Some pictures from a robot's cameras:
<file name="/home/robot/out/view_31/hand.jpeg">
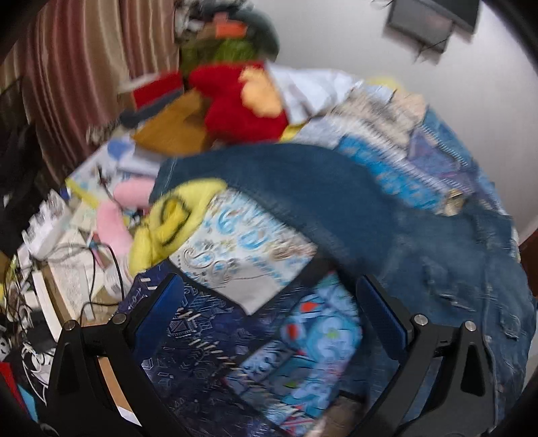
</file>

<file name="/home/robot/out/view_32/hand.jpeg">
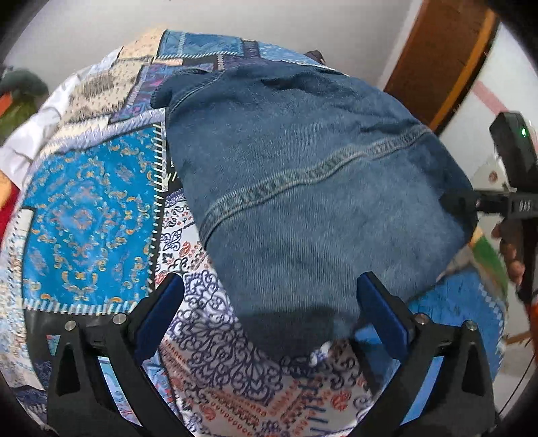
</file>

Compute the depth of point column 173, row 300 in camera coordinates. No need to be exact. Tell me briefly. Around 9 centimetres.
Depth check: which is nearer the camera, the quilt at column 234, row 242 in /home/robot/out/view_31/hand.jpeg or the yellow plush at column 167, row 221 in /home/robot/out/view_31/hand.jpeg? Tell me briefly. Looks like the yellow plush.
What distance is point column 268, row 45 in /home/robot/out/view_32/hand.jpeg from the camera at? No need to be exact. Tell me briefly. About 51 centimetres.
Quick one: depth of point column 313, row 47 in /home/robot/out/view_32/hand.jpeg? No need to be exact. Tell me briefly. 122 centimetres or so.
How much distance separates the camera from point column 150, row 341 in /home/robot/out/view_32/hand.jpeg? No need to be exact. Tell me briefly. Estimated at 6 centimetres.
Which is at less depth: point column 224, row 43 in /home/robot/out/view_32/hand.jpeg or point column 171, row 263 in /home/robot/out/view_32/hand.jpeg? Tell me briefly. The nearer one is point column 171, row 263 in /home/robot/out/view_32/hand.jpeg.
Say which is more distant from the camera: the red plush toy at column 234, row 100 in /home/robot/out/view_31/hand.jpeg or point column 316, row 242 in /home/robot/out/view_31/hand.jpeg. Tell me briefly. The red plush toy at column 234, row 100 in /home/robot/out/view_31/hand.jpeg sits farther back.
